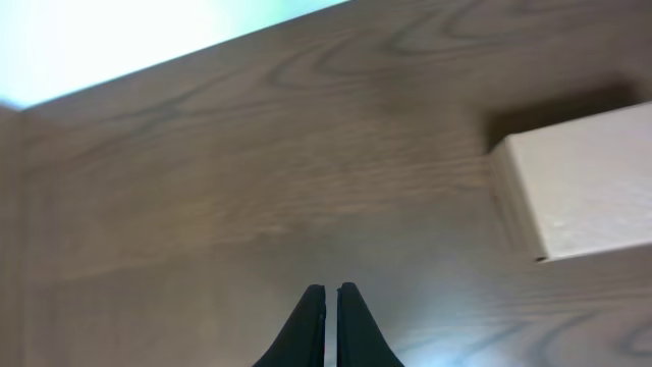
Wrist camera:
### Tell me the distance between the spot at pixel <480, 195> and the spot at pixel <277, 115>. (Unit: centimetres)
33.7 cm.

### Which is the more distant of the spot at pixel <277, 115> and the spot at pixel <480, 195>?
The spot at pixel <277, 115>.

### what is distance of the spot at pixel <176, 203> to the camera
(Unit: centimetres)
56.8 cm.

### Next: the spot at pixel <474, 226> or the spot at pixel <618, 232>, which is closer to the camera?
The spot at pixel <618, 232>.

